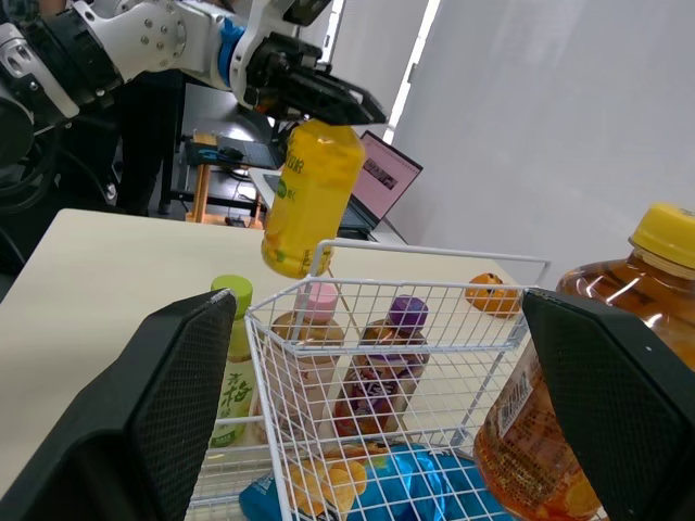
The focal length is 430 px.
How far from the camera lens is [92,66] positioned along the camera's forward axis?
311 mm

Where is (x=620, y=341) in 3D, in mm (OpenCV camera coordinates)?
(45, 13, 69)

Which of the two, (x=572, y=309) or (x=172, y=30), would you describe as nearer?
(x=572, y=309)

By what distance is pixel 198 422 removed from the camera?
77 millimetres

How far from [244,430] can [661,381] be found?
1.229 ft

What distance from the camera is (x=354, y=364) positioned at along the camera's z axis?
363mm

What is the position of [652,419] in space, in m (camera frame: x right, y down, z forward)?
(0.045, 0.023, 0.062)

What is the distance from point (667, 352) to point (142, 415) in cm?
8.0

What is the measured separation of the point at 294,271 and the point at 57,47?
240 millimetres

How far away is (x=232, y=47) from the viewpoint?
0.34 m

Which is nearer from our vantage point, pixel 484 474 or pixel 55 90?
pixel 484 474

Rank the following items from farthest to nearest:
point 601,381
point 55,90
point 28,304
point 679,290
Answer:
point 28,304, point 55,90, point 679,290, point 601,381

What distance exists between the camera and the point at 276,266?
0.38 meters

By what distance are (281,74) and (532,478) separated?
30.5cm

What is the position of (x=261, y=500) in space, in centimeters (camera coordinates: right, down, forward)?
(-6.4, 17.4, 31.1)

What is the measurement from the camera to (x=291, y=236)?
1.173 ft

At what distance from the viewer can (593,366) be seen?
0.247 ft

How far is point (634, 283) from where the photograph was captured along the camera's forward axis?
0.16 metres

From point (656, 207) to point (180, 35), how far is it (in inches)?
13.75

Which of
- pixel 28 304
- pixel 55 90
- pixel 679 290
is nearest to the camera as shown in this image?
pixel 679 290

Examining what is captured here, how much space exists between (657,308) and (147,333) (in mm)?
166

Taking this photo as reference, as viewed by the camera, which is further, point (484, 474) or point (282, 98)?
point (282, 98)

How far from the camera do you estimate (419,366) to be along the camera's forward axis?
1.212 ft
